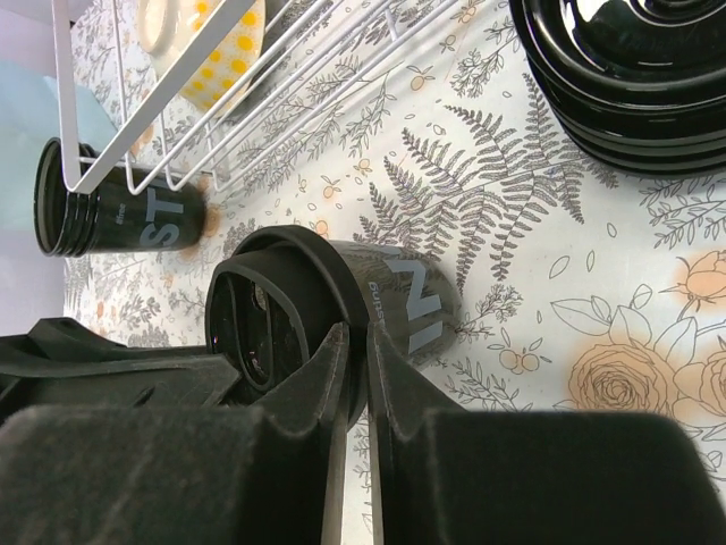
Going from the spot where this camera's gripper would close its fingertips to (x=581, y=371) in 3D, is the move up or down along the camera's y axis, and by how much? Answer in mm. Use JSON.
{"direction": "down", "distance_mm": 22}

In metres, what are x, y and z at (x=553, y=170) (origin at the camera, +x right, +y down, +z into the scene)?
(0.087, -0.049, 0.203)

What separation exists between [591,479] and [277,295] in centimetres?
12.7

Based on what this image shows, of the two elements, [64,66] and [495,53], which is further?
[64,66]

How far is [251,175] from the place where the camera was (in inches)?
14.00

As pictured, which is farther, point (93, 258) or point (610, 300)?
point (93, 258)

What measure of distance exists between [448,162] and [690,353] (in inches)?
5.50

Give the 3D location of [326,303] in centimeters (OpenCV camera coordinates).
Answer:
(-1.3, 0.9, 15.1)

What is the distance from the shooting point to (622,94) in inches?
4.90

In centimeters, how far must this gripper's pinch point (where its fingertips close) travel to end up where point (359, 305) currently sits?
1.0

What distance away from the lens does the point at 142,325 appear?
47.9 cm

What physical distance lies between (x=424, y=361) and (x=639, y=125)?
156 millimetres

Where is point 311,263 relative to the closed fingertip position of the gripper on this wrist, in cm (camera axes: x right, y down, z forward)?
(-1.7, -2.4, 1.2)

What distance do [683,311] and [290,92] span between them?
275 millimetres

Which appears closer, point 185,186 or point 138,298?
point 185,186

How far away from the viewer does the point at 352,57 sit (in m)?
0.287

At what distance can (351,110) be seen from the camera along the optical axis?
28.7cm

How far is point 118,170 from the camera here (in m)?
0.330

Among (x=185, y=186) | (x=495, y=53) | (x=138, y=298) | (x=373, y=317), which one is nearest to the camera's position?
(x=373, y=317)

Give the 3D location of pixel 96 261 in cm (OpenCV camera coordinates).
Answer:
(-34.5, -2.0, 57.3)

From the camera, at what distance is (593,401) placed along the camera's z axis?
0.189m

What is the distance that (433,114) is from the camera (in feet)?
0.807

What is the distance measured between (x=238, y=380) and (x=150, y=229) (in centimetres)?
22.5

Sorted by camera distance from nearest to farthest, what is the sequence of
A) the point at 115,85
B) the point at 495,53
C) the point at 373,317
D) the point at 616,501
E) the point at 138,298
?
the point at 616,501, the point at 373,317, the point at 495,53, the point at 138,298, the point at 115,85

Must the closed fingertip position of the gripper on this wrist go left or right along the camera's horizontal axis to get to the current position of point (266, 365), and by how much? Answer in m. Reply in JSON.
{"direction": "left", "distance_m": 0.039}

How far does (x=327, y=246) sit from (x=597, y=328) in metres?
0.121

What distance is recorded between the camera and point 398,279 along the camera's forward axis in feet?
0.640
